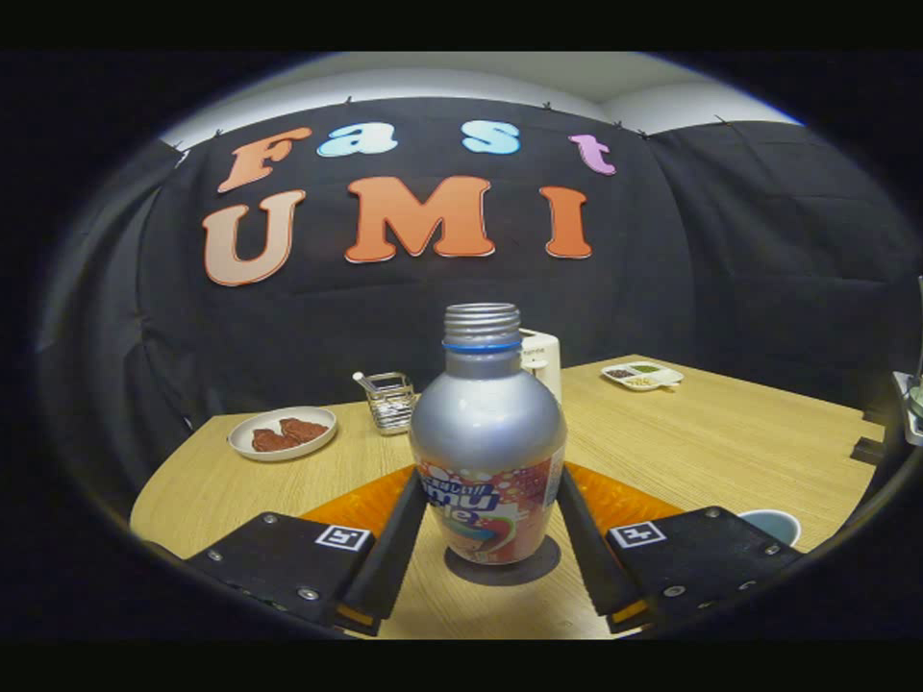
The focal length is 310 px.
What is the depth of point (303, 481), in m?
0.31
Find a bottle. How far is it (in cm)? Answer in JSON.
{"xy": [487, 431], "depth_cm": 10.0}
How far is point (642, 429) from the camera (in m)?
0.39
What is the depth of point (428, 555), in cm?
20.1
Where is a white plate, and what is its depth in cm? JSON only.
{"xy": [646, 381], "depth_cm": 55.2}
